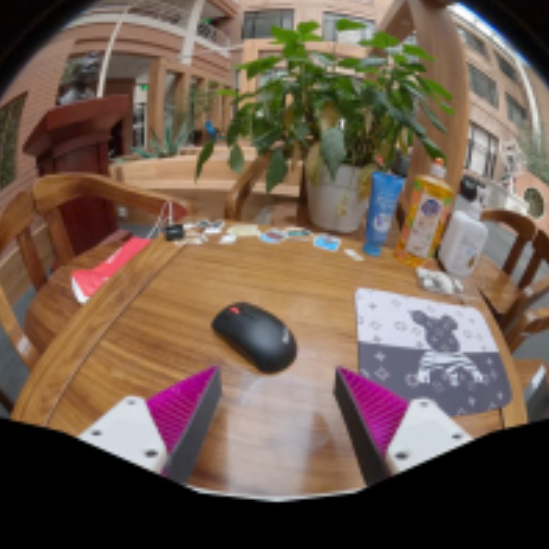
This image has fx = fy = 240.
Please determine how far apart the black computer mouse at pixel <253, 334> and the wooden table at pixel <162, 320> are. Give it in cm. Just the number.
12.4
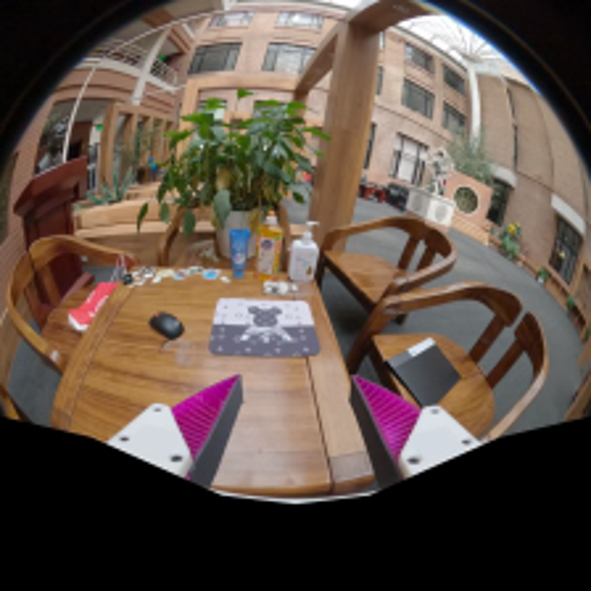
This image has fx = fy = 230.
Please determine how far apart the wooden table at pixel <120, 370> and the surface at <457, 436> are. Give it in cm. Just the number.
54.7
